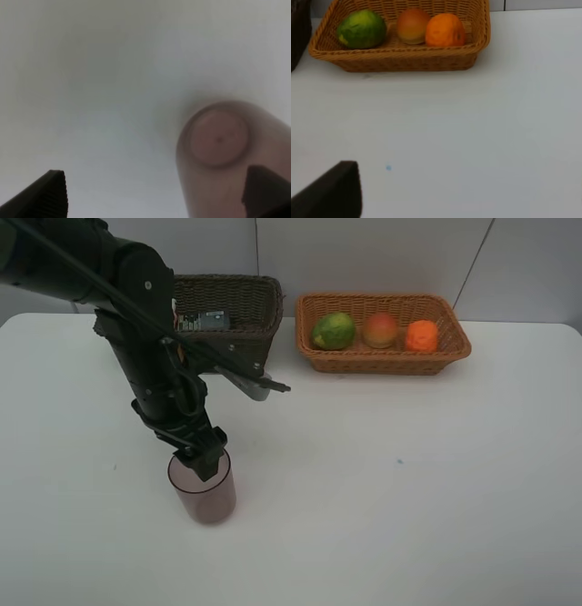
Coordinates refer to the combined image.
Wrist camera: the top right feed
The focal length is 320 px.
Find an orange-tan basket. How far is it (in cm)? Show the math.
Position in the image: (403, 60)
Endpoints: (314, 34), (490, 26)
Apparent size = sqrt((490 - 314)^2 + (34 - 26)^2) = 176 px
True size: about 30.0 cm
Depth = focal length * true size / apparent size = 320 * 30.0 / 176 = 54.5 cm
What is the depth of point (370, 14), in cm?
58.0
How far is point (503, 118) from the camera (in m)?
0.49
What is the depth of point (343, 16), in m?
0.64
